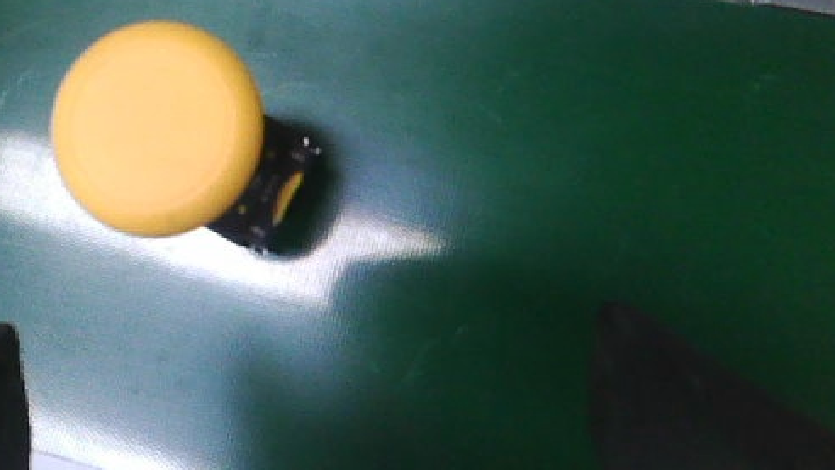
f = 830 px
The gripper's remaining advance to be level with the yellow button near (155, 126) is 36 mm.
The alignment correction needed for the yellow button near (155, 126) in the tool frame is 28 mm left and 25 mm up.
